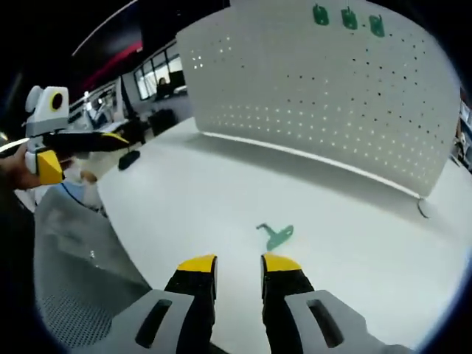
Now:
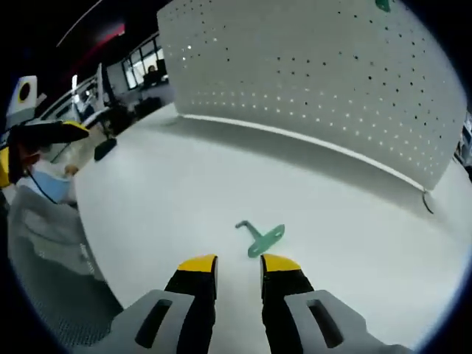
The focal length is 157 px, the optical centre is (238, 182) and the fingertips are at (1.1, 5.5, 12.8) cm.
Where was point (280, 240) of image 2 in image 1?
[289, 237]
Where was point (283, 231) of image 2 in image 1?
[292, 230]
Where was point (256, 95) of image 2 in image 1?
[268, 117]
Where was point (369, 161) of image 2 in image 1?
[366, 174]
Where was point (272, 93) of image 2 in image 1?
[282, 116]
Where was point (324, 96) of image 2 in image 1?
[326, 120]
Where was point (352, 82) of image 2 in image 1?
[351, 106]
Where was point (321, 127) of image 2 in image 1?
[324, 147]
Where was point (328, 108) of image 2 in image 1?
[331, 130]
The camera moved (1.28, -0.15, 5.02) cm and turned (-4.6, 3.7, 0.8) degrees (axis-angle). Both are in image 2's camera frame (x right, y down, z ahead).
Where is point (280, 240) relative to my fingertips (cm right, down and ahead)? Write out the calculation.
In image 1: (289, 237)
Lens distortion: too large to triangulate
Estimated depth ≈ 15.0 cm
Right of the camera ≈ 4.3 cm
Down from the camera ≈ 6.0 cm
From the fingertips = (right, down, depth) − fingertips = (4.3, 6.0, 15.0) − (1.1, 5.5, 12.8) = (3.2, 0.5, 2.2) cm
Between the fingers? no
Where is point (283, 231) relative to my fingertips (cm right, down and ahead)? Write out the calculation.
In image 1: (292, 230)
Lens distortion: too large to triangulate
Estimated depth ≈ 14.3 cm
Right of the camera ≈ 4.4 cm
Down from the camera ≈ 4.8 cm
From the fingertips = (right, down, depth) − fingertips = (4.4, 4.8, 14.3) − (1.1, 5.5, 12.8) = (3.3, -0.7, 1.5) cm
Between the fingers? no
